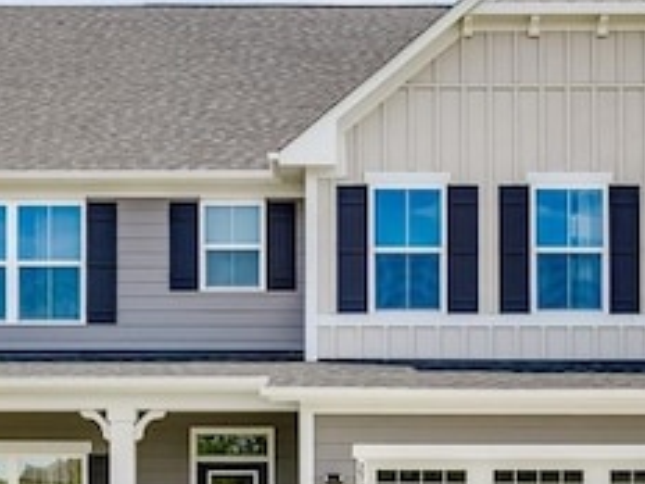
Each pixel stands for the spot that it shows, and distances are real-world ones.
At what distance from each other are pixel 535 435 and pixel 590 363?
1487mm

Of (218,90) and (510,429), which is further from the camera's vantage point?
(218,90)

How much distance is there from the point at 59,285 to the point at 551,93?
593cm

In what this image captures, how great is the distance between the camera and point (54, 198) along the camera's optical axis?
1945 centimetres

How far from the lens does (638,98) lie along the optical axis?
1825cm

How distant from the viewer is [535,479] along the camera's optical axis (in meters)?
16.9

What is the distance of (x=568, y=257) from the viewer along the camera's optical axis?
59.6ft

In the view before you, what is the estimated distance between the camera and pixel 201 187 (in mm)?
19284

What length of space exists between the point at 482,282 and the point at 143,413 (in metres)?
3.86

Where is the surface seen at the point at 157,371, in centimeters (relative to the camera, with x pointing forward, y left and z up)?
(1773, 171, -134)

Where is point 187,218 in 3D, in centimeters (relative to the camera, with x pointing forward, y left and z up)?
(1935, 152, 27)

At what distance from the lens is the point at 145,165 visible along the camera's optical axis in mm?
19250

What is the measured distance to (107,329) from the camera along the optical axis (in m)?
19.3

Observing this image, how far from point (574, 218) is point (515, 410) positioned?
2537 mm

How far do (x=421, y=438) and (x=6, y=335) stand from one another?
209 inches

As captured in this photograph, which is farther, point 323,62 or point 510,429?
point 323,62

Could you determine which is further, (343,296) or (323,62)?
(323,62)

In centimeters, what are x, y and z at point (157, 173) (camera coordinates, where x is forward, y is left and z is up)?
(1909, 184, 76)

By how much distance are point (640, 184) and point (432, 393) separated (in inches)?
140

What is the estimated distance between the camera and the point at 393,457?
16789 millimetres

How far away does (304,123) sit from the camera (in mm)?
20477
